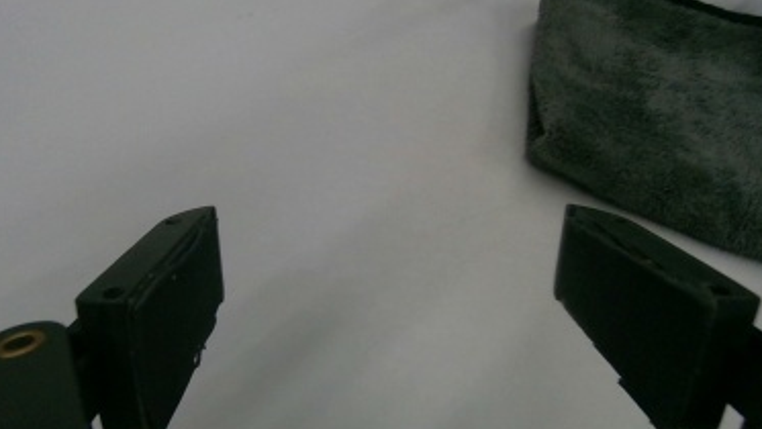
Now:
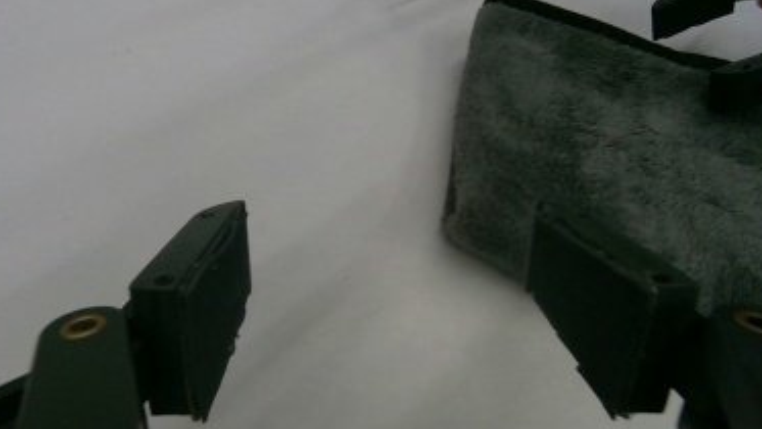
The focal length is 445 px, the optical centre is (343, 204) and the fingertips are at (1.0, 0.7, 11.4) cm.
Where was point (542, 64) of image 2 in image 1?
[605, 23]
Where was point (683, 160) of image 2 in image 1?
[737, 102]
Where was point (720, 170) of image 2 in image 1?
out of view
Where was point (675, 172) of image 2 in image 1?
[730, 111]
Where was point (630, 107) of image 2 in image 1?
[686, 59]
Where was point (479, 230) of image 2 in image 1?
[566, 143]
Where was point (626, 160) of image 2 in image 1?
[685, 99]
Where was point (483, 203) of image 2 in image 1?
[568, 122]
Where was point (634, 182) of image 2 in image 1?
[694, 117]
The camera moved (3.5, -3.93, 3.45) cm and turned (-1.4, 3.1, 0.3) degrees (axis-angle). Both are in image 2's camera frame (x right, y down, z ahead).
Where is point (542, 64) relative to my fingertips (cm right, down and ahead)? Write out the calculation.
Same point in image 1: (605, 23)
Lens distortion: small
With the camera's turn undone = (605, 23) rotated by (1.4, -3.1, -0.3) degrees = (575, 15)
Parallax in y = 15 − 64 = -49 px
Pixels from centre = 15 − 204 = -189 px
Depth = (focal length × move down − pixels from centre × move ahead) / parallax = (445 × (-3.93) − (-189) × 3.45) / (-49) = (-1748.85 − (-652.05)) / (-49) = -1096.8 / (-49) = 22.4 cm
Right of the camera = (x − centre x) × depth / focal length = (542 − 343) × 22.4 / 445 = 10.0 cm
Down from the camera = (y − centre y) × depth / focal length = (64 − 204) × 22.4 / 445 = -7.0 cm
From the fingertips = (right, down, depth) − fingertips = (10.0, -7.0, 22.4) − (1.0, 0.7, 11.4) = (9.0, -7.7, 11.0) cm
Between the fingers? no
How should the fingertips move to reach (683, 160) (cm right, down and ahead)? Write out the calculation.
Same point in image 1: (737, 102)
Lens distortion: small
With the camera's turn undone = (737, 102) rotated by (1.4, -3.1, -0.3) degrees = (698, 93)
Parallax in y = 93 − 160 = -67 px
Pixels from centre = 93 − 204 = -111 px
Depth = (focal length × move down − pixels from centre × move ahead) / parallax = (445 × (-3.93) − (-111) × 3.45) / (-67) = (-1748.85 − (-382.95)) / (-67) = -1365.9 / (-67) = 20.4 cm
Right of the camera ≈ 15.8 cm
Down from the camera ≈ -2.1 cm
From the fingertips = (right, down, depth) − fingertips = (15.8, -2.1, 20.4) − (1.0, 0.7, 11.4) = (14.8, -2.8, 9.0) cm
Between the fingers? no
